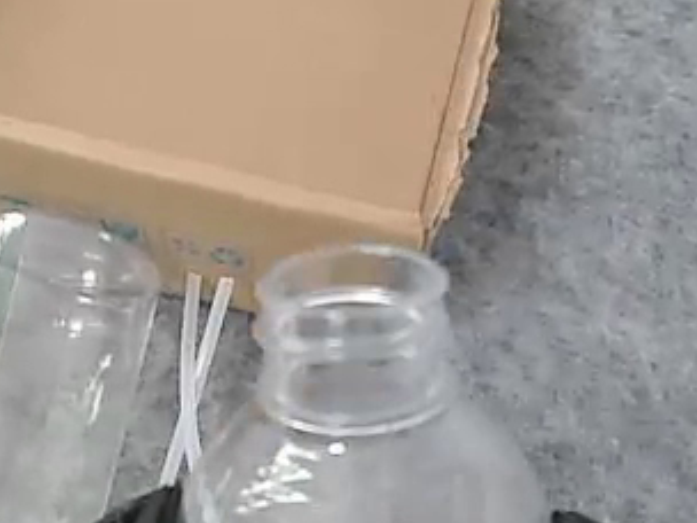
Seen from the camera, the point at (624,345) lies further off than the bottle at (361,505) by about 124 mm.
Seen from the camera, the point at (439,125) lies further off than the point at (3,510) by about 51 mm.
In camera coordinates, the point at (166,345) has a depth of 239 mm.
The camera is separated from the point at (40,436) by 227 mm.
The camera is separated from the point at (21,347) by 237 mm.
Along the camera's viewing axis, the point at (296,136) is 266 mm out.
